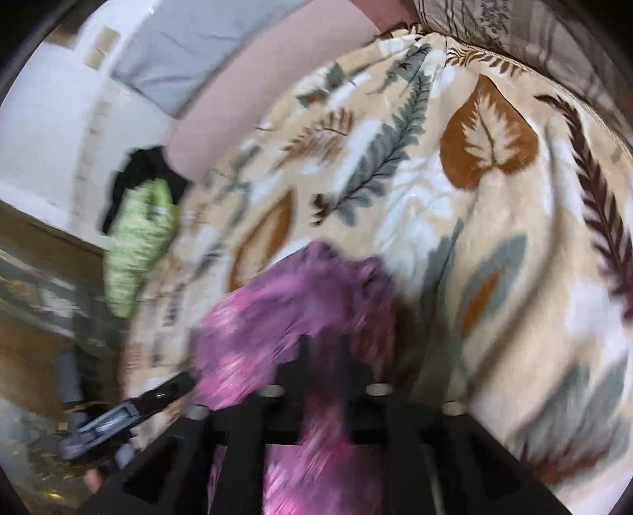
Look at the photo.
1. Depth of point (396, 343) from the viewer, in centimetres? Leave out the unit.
16.2
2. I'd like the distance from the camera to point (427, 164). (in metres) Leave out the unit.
0.190
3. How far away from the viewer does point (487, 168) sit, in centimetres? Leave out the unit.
14.2
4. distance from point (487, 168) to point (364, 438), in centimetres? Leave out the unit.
19.8
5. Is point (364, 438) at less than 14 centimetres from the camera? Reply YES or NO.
YES.
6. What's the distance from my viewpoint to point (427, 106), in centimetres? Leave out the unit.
20.3
